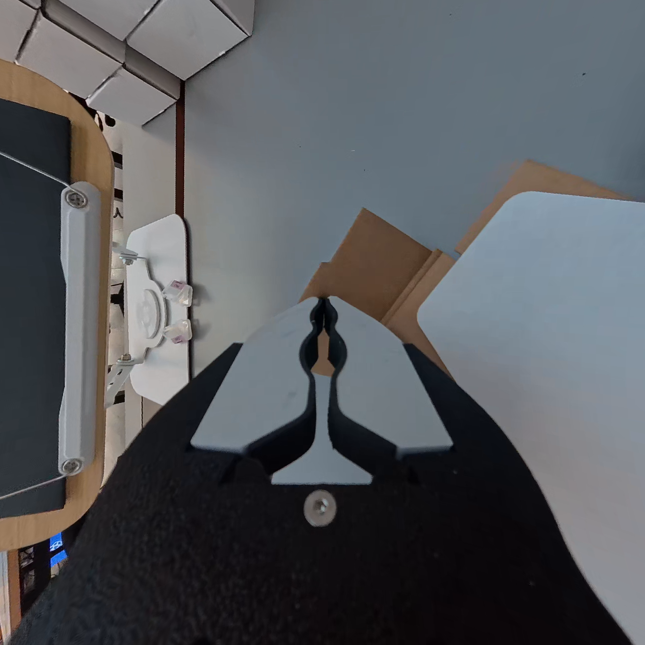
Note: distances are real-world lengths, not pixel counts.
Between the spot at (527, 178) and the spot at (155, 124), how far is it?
roughly 406 mm
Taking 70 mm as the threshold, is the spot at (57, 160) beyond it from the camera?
yep
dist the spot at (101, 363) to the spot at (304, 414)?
roughly 219 mm
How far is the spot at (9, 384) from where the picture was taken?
roughly 188 mm
